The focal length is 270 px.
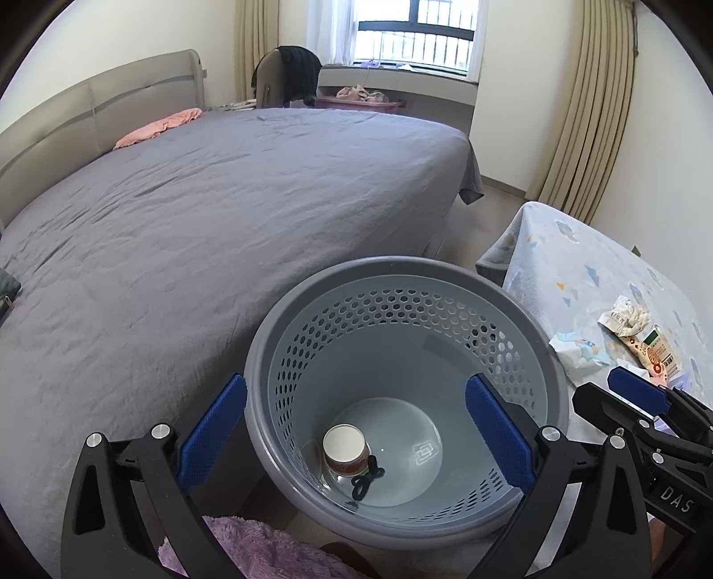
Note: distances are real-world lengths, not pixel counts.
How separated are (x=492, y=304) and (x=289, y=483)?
248mm

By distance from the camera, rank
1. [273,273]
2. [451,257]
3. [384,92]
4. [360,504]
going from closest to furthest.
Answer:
[273,273] < [360,504] < [451,257] < [384,92]

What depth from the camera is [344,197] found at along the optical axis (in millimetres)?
374

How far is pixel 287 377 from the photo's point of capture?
242mm

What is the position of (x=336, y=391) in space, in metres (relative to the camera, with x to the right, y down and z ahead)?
(-0.028, 0.125, 0.353)

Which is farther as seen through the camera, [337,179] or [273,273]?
[337,179]

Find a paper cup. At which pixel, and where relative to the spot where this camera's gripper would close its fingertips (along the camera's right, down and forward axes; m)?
[344,453], offset (-0.016, 0.159, 0.172)

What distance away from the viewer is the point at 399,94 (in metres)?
2.01

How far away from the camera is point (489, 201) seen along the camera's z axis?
63.07 inches

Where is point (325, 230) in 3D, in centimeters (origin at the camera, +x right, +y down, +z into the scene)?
(-3.8, -8.2, 32.5)

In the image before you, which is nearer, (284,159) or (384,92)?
(284,159)

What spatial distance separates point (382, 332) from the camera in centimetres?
34.0

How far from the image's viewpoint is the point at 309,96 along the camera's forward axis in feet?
4.89

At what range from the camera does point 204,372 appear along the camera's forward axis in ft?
0.64

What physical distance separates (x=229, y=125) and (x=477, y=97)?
1.61m

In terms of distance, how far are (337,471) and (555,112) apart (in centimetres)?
209.6

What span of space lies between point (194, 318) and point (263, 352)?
0.258 ft

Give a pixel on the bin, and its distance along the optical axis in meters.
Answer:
[403, 284], 0.300 meters

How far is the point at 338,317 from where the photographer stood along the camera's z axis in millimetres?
302
